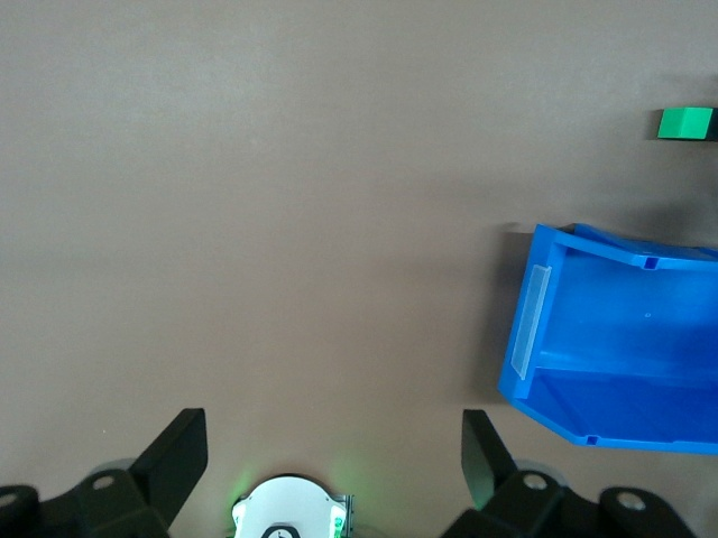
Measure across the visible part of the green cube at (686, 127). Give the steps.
Real size ≈ 3.4 cm
Edge pixels: (686, 108), (686, 138)
Size in pixels = 138 − 108 = 30 px
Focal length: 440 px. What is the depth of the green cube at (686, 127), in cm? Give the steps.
Distance from the camera = focal length × real size / size in pixels = 440 × 3.4 / 30 = 49.9 cm
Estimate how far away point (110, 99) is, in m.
0.519
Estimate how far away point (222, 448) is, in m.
0.682
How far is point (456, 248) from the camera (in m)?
0.583
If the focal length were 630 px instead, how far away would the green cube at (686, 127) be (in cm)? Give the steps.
Distance from the camera = focal length × real size / size in pixels = 630 × 3.4 / 30 = 71.4 cm
